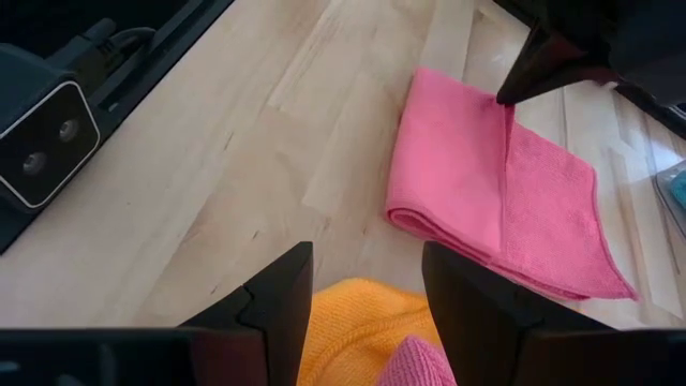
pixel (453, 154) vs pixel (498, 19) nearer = pixel (453, 154)
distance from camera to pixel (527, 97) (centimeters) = 26.2
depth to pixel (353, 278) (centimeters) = 19.3
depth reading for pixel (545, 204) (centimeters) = 29.8
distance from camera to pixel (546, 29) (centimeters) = 21.5
